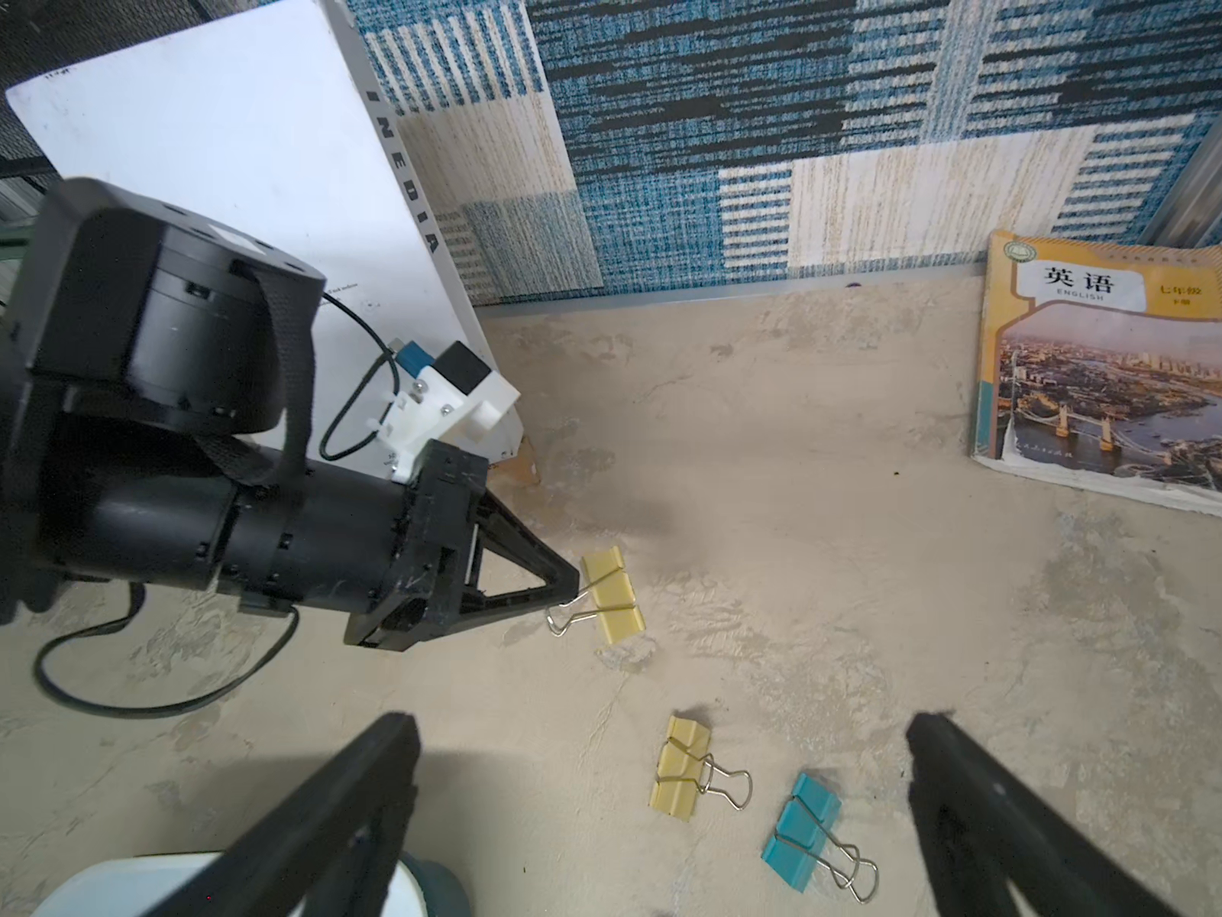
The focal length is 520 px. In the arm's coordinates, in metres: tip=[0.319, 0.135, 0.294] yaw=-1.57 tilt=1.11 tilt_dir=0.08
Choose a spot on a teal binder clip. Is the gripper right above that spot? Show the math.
Teal binder clip: pixel (805, 826)
Where the gripper would land: (734, 830)
Gap right in the picture ≈ 0.042 m
Gap up in the picture ≈ 0.001 m
Picture right, in the arm's axes = (cos(yaw), sin(yaw)) = (cos(-1.57), sin(-1.57)) = (0.001, -1.000)
Picture up, in the arm's axes = (-sin(yaw), cos(yaw)) = (1.000, 0.001)
Move = gap right * picture right + gap up * picture up = 0.042 * (0.001, -1.000) + 0.001 * (1.000, 0.001) = (0.001, -0.042) m
Target = tip + move = (0.319, 0.135) + (0.001, -0.042) = (0.320, 0.093) m
Distance to move = sqrt(0.001^2 + (-0.042)^2) = 0.042 m
Lined up (within 0.02 m)? 0.042 >= 0.02, so no
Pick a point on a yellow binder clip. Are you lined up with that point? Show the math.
Yellow binder clip: pixel (622, 622)
Where the gripper would land: (734, 830)
Gap right in the picture ≈ -0.060 m
Gap up in the picture ≈ 0.099 m
Picture right, in the arm's axes = (cos(yaw), sin(yaw)) = (cos(-1.57), sin(-1.57)) = (0.001, -1.000)
Picture up, in the arm's axes = (-sin(yaw), cos(yaw)) = (1.000, 0.001)
Move = gap right * picture right + gap up * picture up = -0.060 * (0.001, -1.000) + 0.099 * (1.000, 0.001) = (0.099, 0.060) m
Target = tip + move = (0.319, 0.135) + (0.099, 0.060) = (0.418, 0.195) m
Distance to move = sqrt(0.099^2 + 0.060^2) = 0.116 m
Lined up (within 0.02 m)? 0.116 >= 0.02, so no
